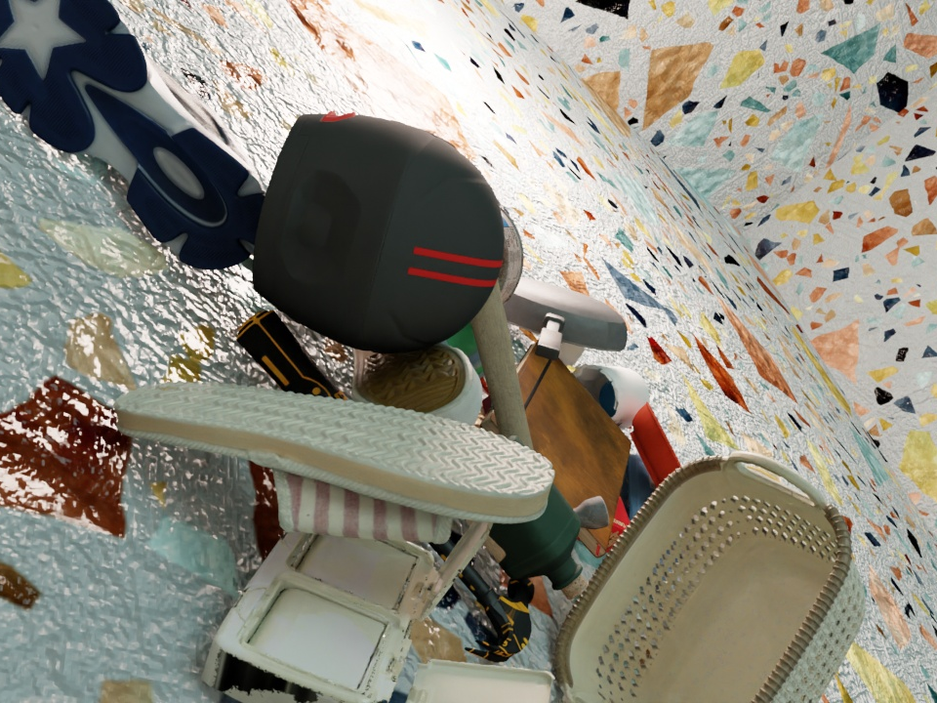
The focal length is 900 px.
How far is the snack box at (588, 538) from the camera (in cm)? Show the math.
Edge pixels: (495, 415), (495, 559)
Physical size parallel to the image plane: about 14.6 cm
Size in the image = 559 - 415 = 144 px
Depth = focal length * physical size / size in the image = 900 * 14.6 / 144 = 91.2 cm
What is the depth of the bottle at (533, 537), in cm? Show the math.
Edge pixels: (553, 485), (554, 588)
Physical size parallel to the image plane: about 8.1 cm
Size in the image = sqrt((554 - 553)^2 + (588 - 485)^2) = 103 px
Depth = focal length * physical size / size in the image = 900 * 8.1 / 103 = 70.8 cm
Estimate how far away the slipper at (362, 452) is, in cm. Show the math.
Edge pixels: (129, 391), (545, 499)
Physical size parallel to the image plane: about 24.8 cm
Size in the image = sqrt((545 - 129)^2 + (499 - 391)^2) = 430 px
Depth = focal length * physical size / size in the image = 900 * 24.8 / 430 = 51.9 cm
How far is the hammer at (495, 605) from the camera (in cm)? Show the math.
Edge pixels: (237, 329), (529, 639)
Physical size parallel to the image plane: about 31.9 cm
Size in the image = sqrt((529 - 237)^2 + (639 - 329)^2) = 426 px
Depth = focal length * physical size / size in the image = 900 * 31.9 / 426 = 67.4 cm
